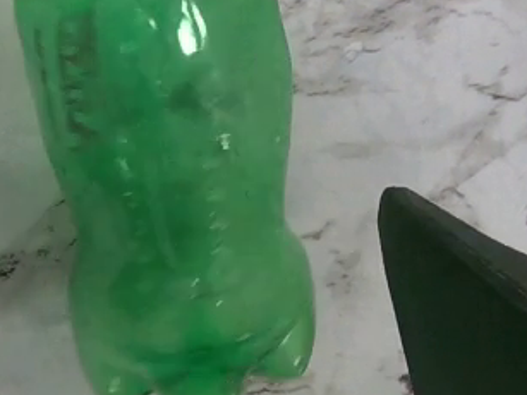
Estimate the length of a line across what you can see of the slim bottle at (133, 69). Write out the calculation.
True span: about 5.9 cm
Opposite edges: (34, 88), (285, 42)
Apparent span = sqrt((285 - 34)^2 + (88 - 42)^2) = 255 px
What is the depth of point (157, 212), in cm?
14.7
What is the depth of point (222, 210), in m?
0.150
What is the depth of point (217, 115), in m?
0.145
